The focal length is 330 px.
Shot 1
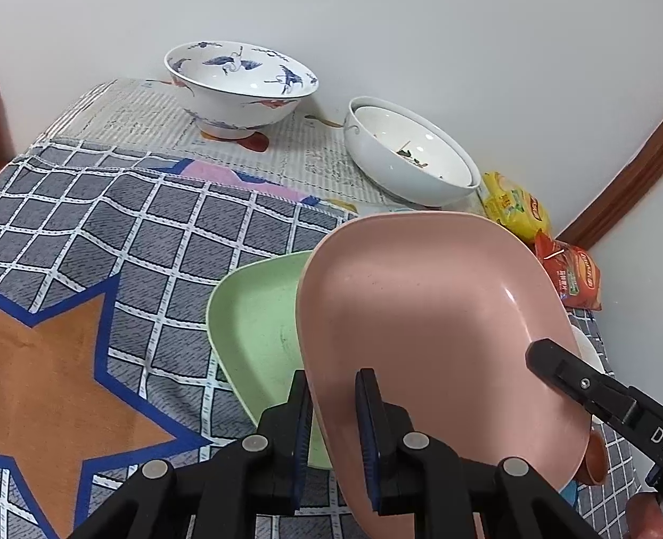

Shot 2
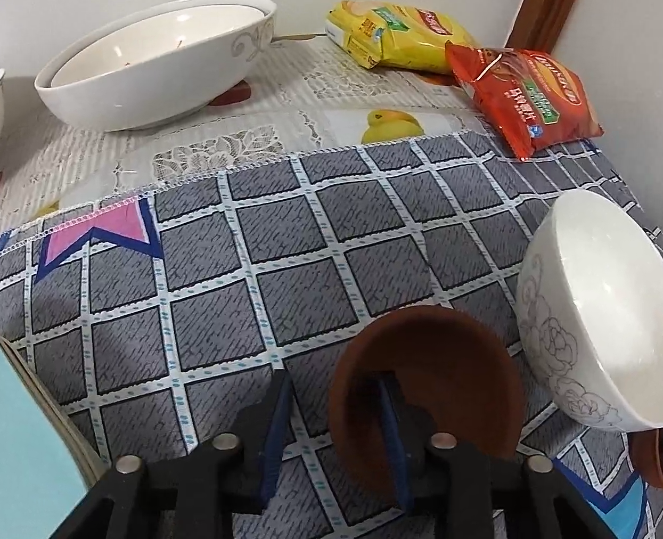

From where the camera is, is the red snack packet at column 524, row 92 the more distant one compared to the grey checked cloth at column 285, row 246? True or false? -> True.
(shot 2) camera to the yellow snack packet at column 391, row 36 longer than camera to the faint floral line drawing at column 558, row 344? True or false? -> True.
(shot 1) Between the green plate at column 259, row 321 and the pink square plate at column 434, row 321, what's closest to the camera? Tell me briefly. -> The pink square plate, I think.
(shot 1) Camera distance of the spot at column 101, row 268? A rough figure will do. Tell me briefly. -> It's roughly 19 centimeters from the lens.
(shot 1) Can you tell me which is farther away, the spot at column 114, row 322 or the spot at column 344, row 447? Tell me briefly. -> the spot at column 114, row 322
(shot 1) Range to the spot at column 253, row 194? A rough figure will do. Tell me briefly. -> Looks like 28 centimeters.
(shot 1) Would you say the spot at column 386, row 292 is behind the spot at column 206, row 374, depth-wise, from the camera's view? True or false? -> False.
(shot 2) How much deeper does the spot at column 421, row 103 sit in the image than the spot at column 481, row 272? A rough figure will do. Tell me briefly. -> 9 centimeters.
